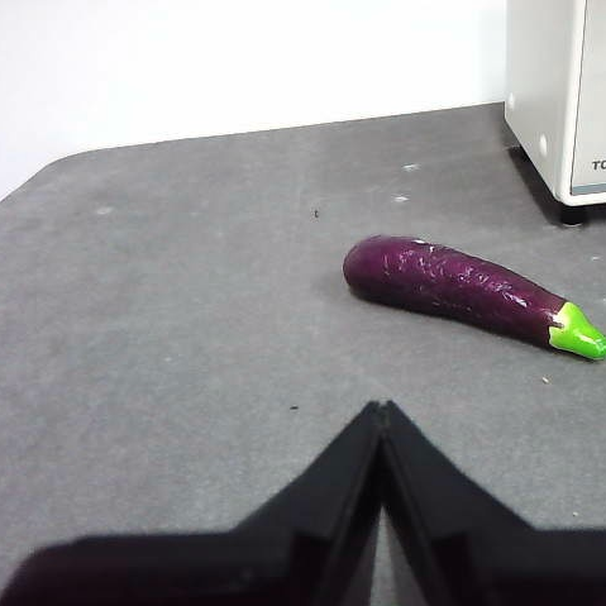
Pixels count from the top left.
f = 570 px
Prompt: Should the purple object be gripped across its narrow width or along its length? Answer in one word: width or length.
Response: width

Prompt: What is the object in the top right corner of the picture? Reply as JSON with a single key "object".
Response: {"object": "white boxy appliance"}

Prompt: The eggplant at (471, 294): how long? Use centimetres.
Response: Roughly 15.7 centimeters at its longest.

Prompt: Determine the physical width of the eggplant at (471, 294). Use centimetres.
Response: About 3.9 centimeters.

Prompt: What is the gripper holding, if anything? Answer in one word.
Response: Nothing

